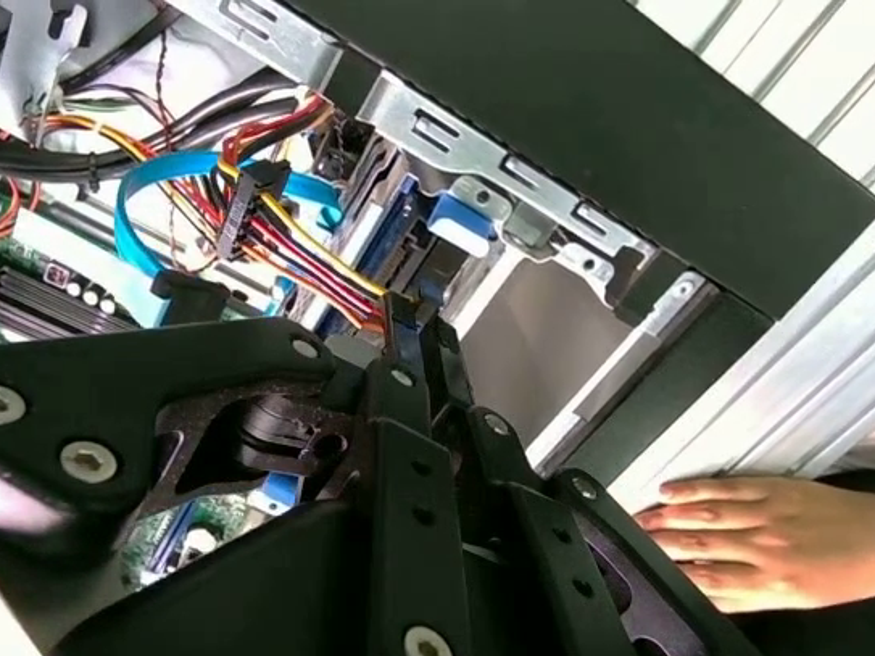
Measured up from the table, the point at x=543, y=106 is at 6.8 in.
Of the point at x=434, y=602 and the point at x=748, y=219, the point at x=434, y=602 is higher.
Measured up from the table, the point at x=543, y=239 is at 5.9 in.
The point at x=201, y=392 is 9.7 in above the table.
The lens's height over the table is 12.7 in.
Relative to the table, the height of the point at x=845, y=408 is 0.0 in.
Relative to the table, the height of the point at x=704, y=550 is 1.5 in.
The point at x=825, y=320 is 0.0 in above the table.
